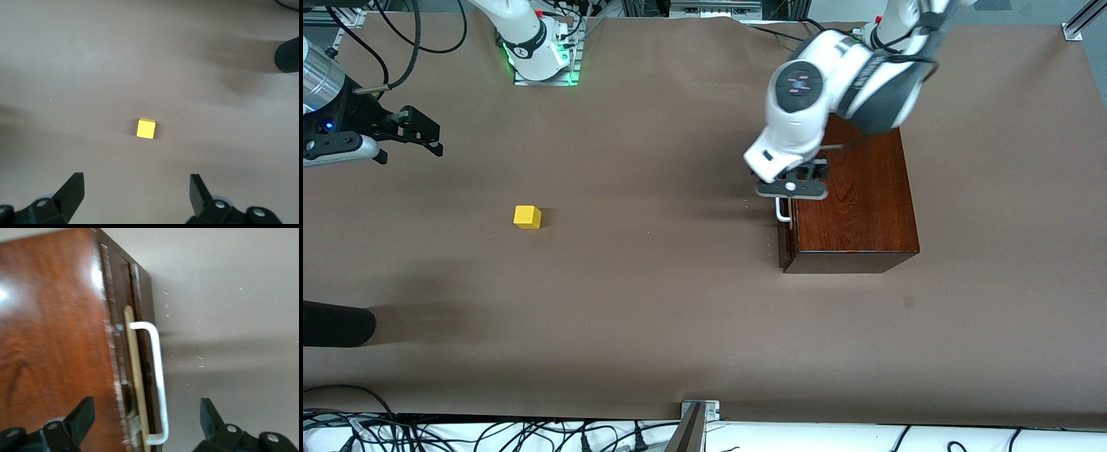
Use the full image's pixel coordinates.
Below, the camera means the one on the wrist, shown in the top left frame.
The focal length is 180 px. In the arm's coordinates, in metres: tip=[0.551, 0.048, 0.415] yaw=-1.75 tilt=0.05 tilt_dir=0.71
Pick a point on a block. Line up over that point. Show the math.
Block: at (146, 128)
Going straight down, the gripper lands at: (150, 121)
Error right in the image ≈ -0.013 m
Error up in the image ≈ -0.019 m
Image right, in the arm's axes = (cos(yaw), sin(yaw)) = (cos(-1.75), sin(-1.75)) = (-0.178, -0.984)
Image up, in the arm's axes = (-sin(yaw), cos(yaw)) = (0.984, -0.178)
Move = error right * image right + error up * image up = -0.013 * (-0.178, -0.984) + (-0.019) * (0.984, -0.178) = (-0.016, 0.016) m
Goal = tip + move = (0.551, 0.048) + (-0.016, 0.016) = (0.535, 0.064) m
Distance to move = sqrt((-0.016)^2 + 0.016^2) = 0.023 m
Lined up already (within 0.02 m)? 0.023 >= 0.02, so no
